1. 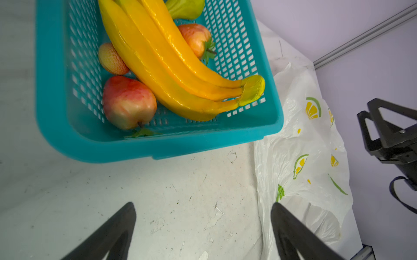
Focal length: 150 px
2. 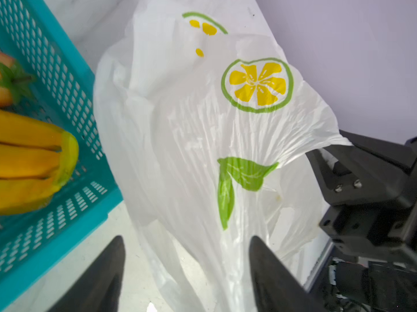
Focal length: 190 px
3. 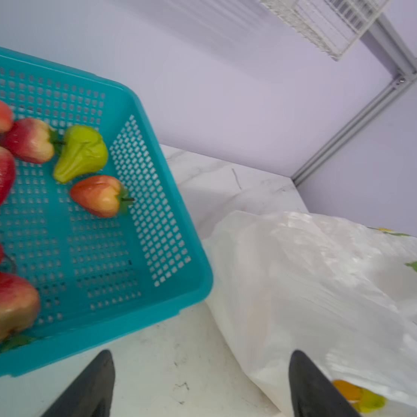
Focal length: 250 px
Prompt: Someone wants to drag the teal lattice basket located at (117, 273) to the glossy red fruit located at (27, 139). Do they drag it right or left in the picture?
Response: Left.

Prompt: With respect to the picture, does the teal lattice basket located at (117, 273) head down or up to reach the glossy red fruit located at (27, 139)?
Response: Up.

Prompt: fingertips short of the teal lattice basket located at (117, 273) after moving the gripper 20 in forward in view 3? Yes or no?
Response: No.

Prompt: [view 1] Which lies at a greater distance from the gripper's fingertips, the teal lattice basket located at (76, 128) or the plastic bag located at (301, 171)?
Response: The plastic bag.

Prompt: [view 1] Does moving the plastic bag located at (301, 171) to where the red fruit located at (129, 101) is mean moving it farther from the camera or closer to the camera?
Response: Closer.

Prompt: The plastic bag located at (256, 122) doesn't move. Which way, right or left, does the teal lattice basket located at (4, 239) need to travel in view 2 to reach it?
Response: Right.

